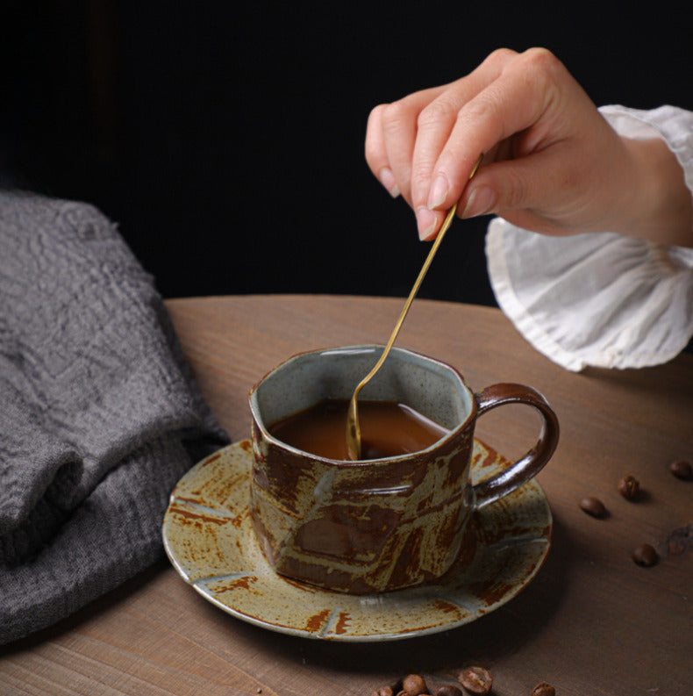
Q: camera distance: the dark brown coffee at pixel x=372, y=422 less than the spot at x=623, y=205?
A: Yes.
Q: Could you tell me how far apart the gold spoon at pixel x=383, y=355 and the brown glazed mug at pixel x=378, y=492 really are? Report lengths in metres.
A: Around 0.079 metres.
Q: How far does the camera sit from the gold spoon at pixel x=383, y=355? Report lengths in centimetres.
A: Around 53.1 centimetres.
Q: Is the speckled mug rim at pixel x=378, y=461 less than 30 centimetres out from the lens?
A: No.
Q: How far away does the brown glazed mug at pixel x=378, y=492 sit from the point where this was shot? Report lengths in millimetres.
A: Around 470 millimetres.
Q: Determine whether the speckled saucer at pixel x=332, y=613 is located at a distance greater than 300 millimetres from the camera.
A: Yes.
